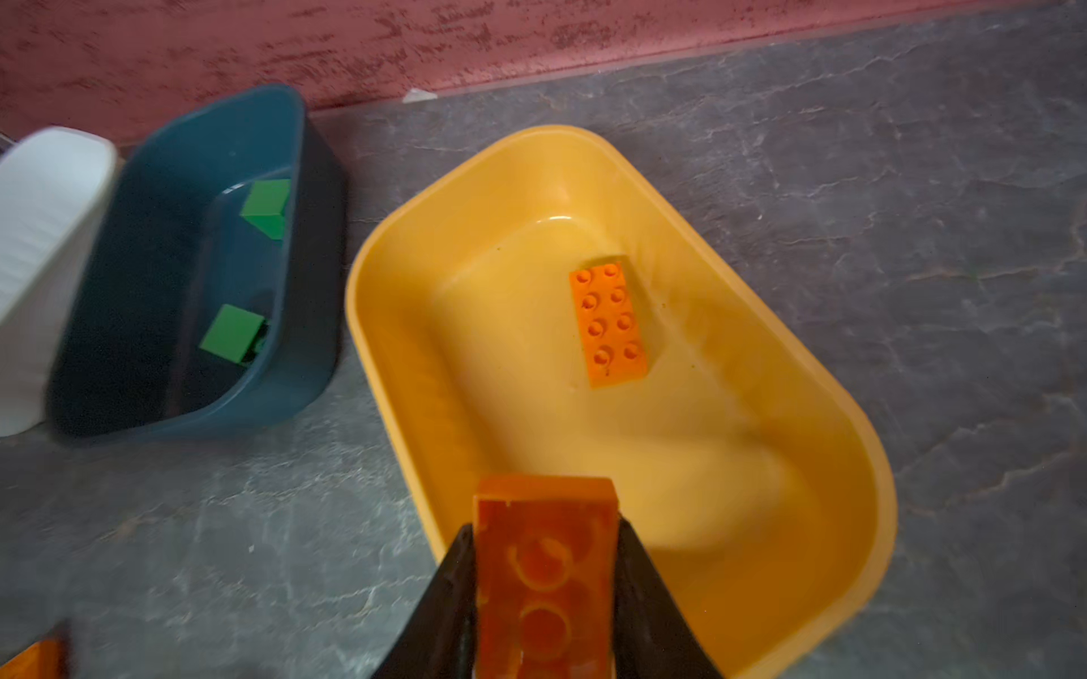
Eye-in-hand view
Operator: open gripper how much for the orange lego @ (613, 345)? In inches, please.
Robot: Maybe 1.2 inches.
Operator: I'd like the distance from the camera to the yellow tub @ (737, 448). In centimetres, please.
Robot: The depth is 19.6 centimetres.
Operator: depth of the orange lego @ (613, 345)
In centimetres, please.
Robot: About 20.9 centimetres.
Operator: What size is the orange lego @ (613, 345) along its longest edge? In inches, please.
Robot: Roughly 2.6 inches at its longest.
